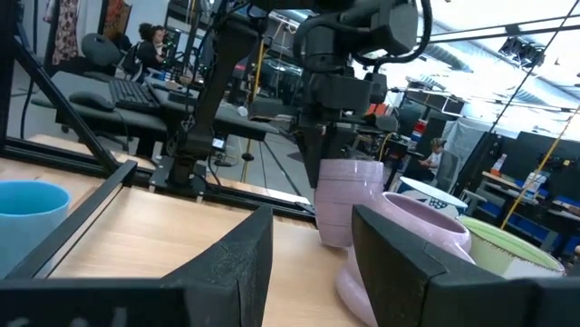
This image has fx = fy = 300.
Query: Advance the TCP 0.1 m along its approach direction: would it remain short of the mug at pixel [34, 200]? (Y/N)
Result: Y
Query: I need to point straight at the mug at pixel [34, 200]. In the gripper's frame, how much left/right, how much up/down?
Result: left by 0.331 m and down by 0.116 m
